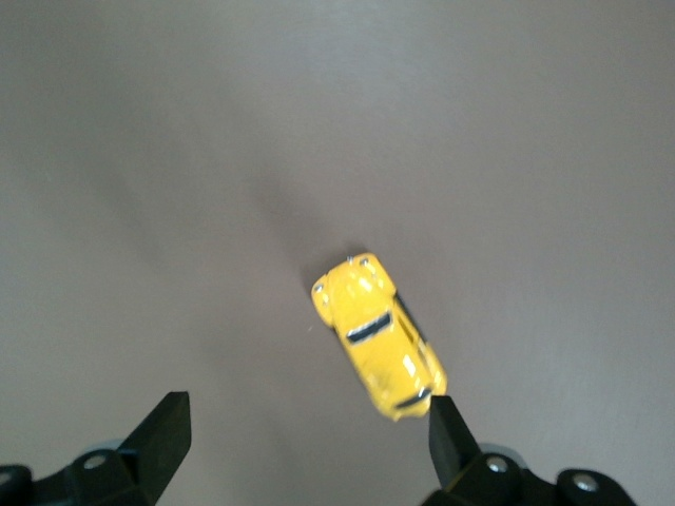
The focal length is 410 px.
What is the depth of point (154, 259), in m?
0.26
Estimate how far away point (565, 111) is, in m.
0.24
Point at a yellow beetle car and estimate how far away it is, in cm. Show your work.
Position in the image: (357, 300)
Edges: (336, 267), (425, 412)
Size in the image = √((425 − 336)² + (412 − 267)²) = 170 px
True size ≈ 10.1 cm
Distance = focal length × true size ÷ size in the image = 410 × 10.1 ÷ 170 = 24.4 cm
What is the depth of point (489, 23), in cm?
23.5
